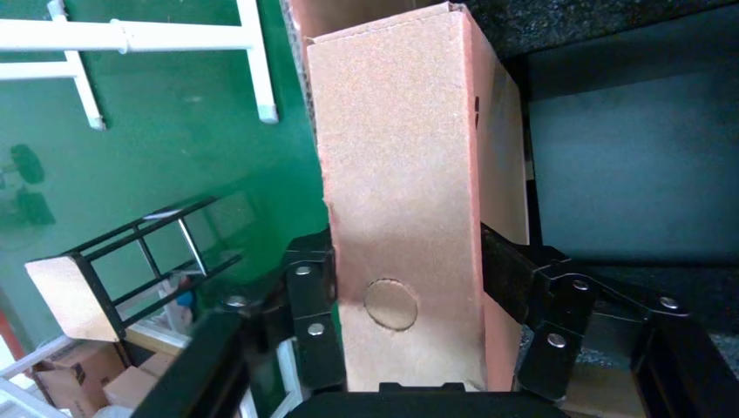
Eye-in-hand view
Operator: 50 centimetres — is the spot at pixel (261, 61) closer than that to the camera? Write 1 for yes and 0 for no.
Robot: 0
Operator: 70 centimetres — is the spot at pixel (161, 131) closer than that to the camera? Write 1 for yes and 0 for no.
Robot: 0
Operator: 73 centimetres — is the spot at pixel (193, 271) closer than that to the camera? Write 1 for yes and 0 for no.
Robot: 0
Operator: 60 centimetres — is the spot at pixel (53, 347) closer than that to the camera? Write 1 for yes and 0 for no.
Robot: 0
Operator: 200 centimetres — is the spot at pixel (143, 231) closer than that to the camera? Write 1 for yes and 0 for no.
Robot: 1
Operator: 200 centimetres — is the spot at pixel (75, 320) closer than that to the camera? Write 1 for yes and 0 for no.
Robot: 1
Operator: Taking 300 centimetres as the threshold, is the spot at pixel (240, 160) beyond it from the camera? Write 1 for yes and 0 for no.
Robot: 0
